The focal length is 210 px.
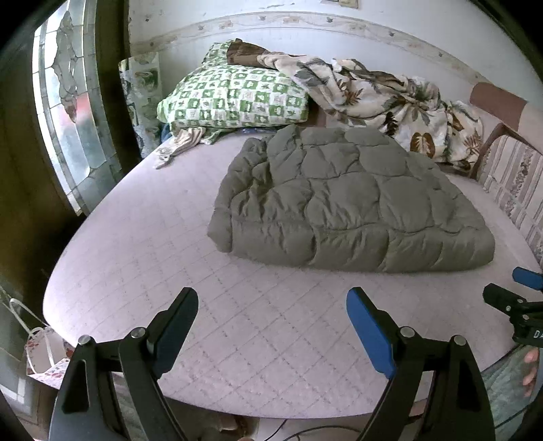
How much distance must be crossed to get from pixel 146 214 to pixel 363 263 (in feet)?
1.30

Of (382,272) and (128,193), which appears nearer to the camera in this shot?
(382,272)

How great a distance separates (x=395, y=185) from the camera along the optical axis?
0.25 meters

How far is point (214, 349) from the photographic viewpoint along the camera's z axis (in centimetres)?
19.8

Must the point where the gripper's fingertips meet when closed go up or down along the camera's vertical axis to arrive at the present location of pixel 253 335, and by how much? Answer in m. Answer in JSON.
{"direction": "down", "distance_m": 0.079}

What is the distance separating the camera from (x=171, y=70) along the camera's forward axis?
0.67 meters

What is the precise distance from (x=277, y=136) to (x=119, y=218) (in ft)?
1.22

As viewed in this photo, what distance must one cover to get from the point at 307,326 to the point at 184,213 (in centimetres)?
28.9

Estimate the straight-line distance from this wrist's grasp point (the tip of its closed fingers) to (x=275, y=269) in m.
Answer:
0.14

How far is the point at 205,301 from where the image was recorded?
23.7cm

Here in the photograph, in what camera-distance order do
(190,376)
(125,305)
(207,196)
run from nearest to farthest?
(190,376) → (125,305) → (207,196)

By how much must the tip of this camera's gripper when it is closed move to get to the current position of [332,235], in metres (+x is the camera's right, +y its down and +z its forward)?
(0.068, -0.032, 0.093)

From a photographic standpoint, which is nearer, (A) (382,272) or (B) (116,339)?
(B) (116,339)

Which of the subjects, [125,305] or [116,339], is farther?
[125,305]

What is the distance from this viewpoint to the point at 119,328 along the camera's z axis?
0.20 meters

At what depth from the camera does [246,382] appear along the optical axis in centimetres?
17.5

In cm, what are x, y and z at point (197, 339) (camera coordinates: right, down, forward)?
(-8.4, 12.1, 20.5)

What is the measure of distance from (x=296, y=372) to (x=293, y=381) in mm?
10

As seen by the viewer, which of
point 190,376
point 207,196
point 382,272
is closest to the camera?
point 190,376

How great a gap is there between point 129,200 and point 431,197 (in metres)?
0.60

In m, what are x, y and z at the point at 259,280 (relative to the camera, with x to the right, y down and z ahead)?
(-0.014, 0.060, 0.262)

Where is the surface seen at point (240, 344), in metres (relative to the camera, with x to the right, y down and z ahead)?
(-0.033, 0.122, 0.203)

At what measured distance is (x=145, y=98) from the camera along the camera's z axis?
658 millimetres

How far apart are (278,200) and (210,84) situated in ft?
1.87

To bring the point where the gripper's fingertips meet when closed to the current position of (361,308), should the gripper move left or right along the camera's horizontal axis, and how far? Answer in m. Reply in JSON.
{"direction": "right", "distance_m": 0.044}

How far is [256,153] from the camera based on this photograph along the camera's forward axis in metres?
0.38

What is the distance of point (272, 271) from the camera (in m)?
0.27
